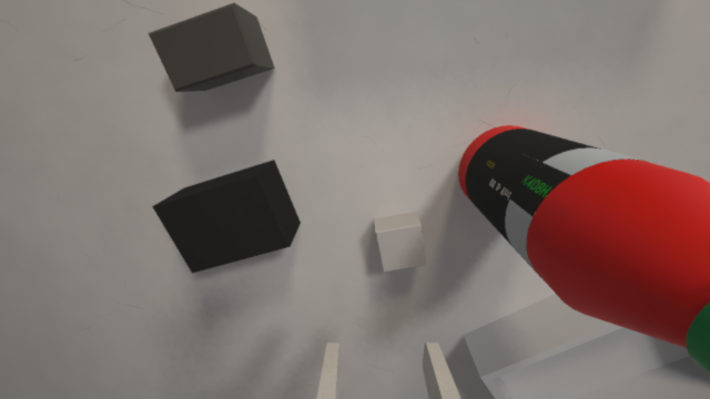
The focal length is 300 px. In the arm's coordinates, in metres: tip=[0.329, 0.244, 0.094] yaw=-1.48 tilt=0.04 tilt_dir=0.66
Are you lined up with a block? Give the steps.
Block: pixel (399, 242)
Where the gripper would land: (373, 231)
Gap right in the picture: about 0.016 m
Gap up in the picture: about 0.004 m
Picture right, in the arm's axes = (cos(yaw), sin(yaw)) = (cos(-1.48), sin(-1.48)) = (0.091, -0.996)
Picture up, in the arm's axes = (-sin(yaw), cos(yaw)) = (0.996, 0.091)
Move = gap right * picture right + gap up * picture up = 0.016 * (0.091, -0.996) + 0.004 * (0.996, 0.091) = (0.005, -0.016) m
Target = tip + move = (0.329, 0.244) + (0.005, -0.016) = (0.334, 0.228) m
Length of the move = sqrt(0.005^2 + (-0.016)^2) = 0.017 m
Lined up (within 0.02 m)? 0.017 < 0.02, so yes
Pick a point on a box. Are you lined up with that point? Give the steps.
Box: pixel (230, 217)
Where the gripper would land: (373, 231)
Gap right in the picture: about -0.087 m
Gap up in the picture: about 0.027 m
Picture right, in the arm's axes = (cos(yaw), sin(yaw)) = (cos(-1.48), sin(-1.48)) = (0.091, -0.996)
Picture up, in the arm's axes = (-sin(yaw), cos(yaw)) = (0.996, 0.091)
Move = gap right * picture right + gap up * picture up = -0.087 * (0.091, -0.996) + 0.027 * (0.996, 0.091) = (0.019, 0.089) m
Target = tip + move = (0.329, 0.244) + (0.019, 0.089) = (0.348, 0.333) m
Length of the move = sqrt(0.019^2 + 0.089^2) = 0.091 m
Lined up (within 0.02 m)? 0.091 >= 0.02, so no
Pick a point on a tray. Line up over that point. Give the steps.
Tray: pixel (582, 366)
Where the gripper would land: (373, 231)
Gap right in the picture: about 0.181 m
Gap up in the picture: about -0.127 m
Picture right, in the arm's axes = (cos(yaw), sin(yaw)) = (cos(-1.48), sin(-1.48)) = (0.091, -0.996)
Picture up, in the arm's axes = (-sin(yaw), cos(yaw)) = (0.996, 0.091)
Move = gap right * picture right + gap up * picture up = 0.181 * (0.091, -0.996) + (-0.127) * (0.996, 0.091) = (-0.110, -0.192) m
Target = tip + move = (0.329, 0.244) + (-0.110, -0.192) = (0.219, 0.052) m
Length of the move = sqrt((-0.110)^2 + (-0.192)^2) = 0.221 m
Lined up already (within 0.02 m)? 0.221 >= 0.02, so no
